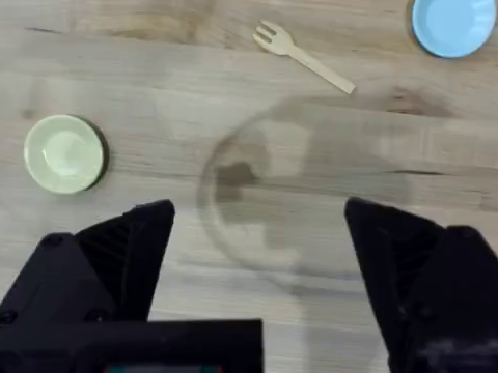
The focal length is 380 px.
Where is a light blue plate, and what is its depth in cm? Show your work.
Position in the image: (453, 22)
Edges: (413, 29), (492, 29)
Apparent size = 492 - 413 = 79 px
True size ~ 7.7 cm
Depth = focal length * true size / apparent size = 380 * 7.7 / 79 = 37.0 cm
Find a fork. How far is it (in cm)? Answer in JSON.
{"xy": [274, 39], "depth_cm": 37.4}
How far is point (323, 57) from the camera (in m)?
0.381
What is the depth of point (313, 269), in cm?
40.6
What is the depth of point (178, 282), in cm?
40.8
